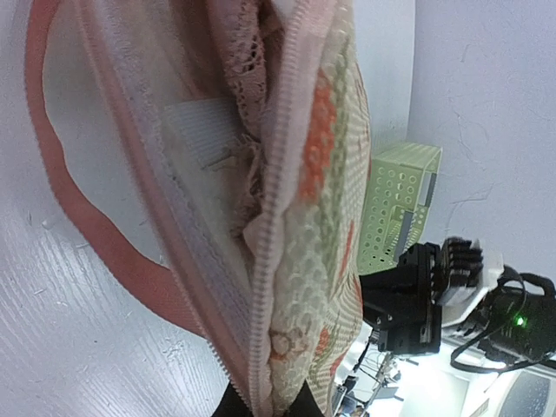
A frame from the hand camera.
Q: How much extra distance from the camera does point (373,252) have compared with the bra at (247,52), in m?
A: Behind the bra at (247,52), at a greater camera distance, sits point (373,252), by 0.359 metres.
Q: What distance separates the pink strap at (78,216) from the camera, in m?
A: The pink strap at (78,216) lies at roughly 0.109 metres from the camera.
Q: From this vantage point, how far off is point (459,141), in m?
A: The range from the camera to point (459,141) is 0.553 metres.
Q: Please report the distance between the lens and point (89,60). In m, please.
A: The estimated depth of point (89,60) from the camera is 0.093 metres.
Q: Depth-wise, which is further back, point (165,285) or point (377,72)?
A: Of point (165,285) and point (377,72), the one with the larger depth is point (377,72).
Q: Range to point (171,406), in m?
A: From where the picture was taken, point (171,406) is about 0.192 metres away.
